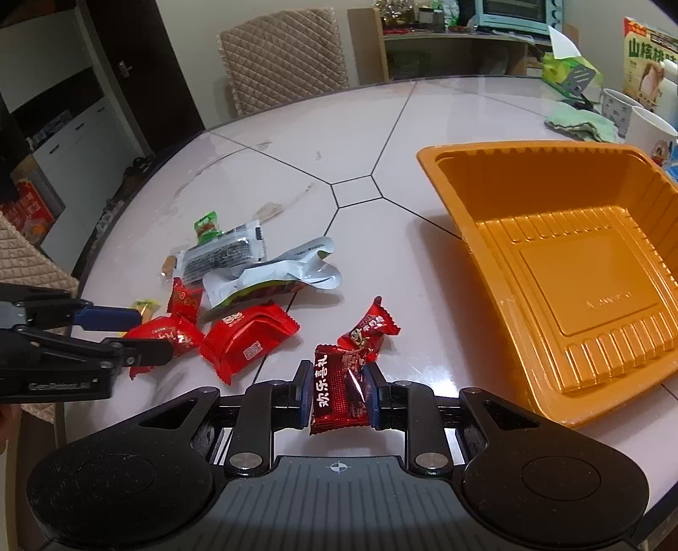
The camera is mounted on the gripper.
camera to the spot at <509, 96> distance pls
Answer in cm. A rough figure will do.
45
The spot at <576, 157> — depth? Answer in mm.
210
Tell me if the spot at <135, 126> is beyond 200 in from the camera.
no
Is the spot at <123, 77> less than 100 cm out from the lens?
no
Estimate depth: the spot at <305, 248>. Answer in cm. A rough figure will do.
23
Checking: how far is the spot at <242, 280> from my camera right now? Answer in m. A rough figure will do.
0.23
